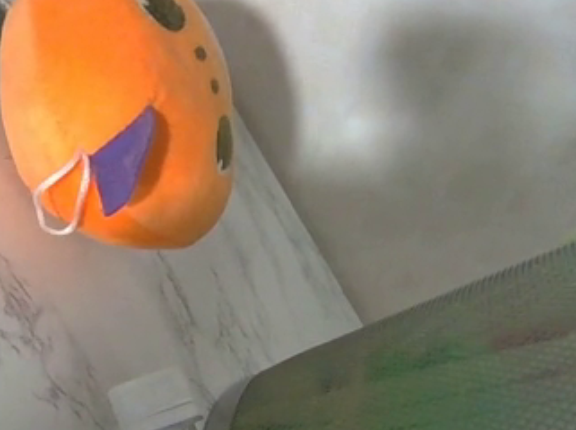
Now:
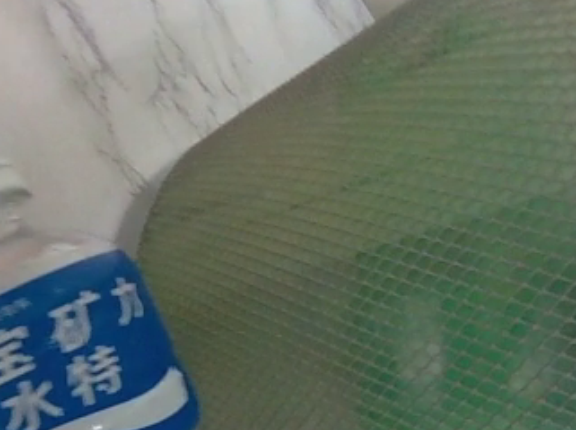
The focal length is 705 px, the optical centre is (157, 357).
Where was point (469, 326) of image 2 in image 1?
out of view
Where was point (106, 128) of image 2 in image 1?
[194, 362]
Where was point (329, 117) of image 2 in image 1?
[367, 384]
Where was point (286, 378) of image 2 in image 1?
out of view
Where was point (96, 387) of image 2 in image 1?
out of view
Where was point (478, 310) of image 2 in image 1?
out of view
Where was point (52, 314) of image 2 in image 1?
out of view
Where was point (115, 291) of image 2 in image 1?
out of view
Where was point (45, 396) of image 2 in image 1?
out of view
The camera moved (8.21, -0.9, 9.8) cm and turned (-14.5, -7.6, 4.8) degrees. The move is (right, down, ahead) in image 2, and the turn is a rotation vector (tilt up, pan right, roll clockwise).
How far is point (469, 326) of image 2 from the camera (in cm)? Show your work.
Match in image 1: out of view, so can't triangulate
Depth by eye: about 14.0 cm
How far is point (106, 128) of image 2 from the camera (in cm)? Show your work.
Match in image 1: (194, 362)
Lens distortion: small
With the camera's turn undone = (194, 362) rotated by (14.5, 7.6, -4.8) degrees = (285, 171)
Disparity in x = 285 - 106 = 179 px
Pixels from centre = 285 - 157 = 128 px
Depth = (focal length * move right - pixels from centre * move ahead) / disparity = (705 * 8.21 - 128 * 9.8) / 179 = (5788.05 - 1254.4) / 179 = 4533.65 / 179 = 25.3 cm
